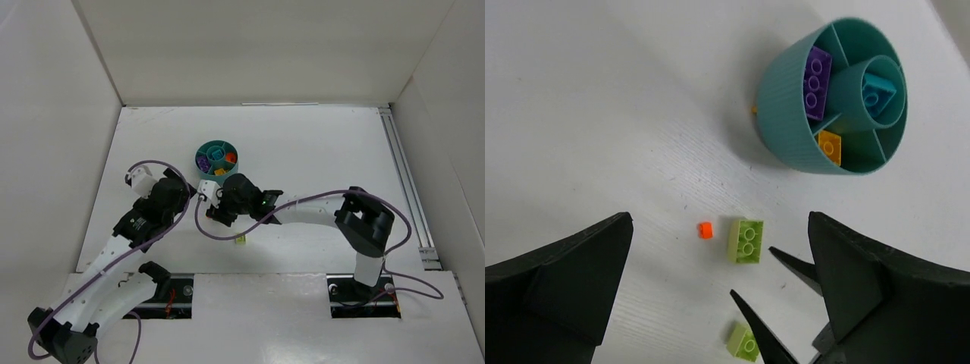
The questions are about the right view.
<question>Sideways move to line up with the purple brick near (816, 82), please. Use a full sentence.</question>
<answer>Centering the tool tip on the purple brick near (816, 82) calls for a sideways translation of 3.4 inches right.</answer>
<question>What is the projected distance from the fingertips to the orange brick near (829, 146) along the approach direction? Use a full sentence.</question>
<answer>Along the gripper's pointing direction, the orange brick near (829, 146) lies ahead of the fingertips by 5.4 inches.</answer>
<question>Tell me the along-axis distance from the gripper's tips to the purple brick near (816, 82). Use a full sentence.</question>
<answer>The gripper's remaining advance to be level with the purple brick near (816, 82) is 6.5 inches.</answer>
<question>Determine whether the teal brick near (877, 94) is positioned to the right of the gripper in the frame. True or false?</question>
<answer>True</answer>
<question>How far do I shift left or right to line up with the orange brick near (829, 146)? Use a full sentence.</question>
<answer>Relative to the jaws, the side-to-side position of the orange brick near (829, 146) is 4.3 inches right.</answer>
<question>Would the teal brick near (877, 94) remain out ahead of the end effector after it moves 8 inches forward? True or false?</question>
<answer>False</answer>
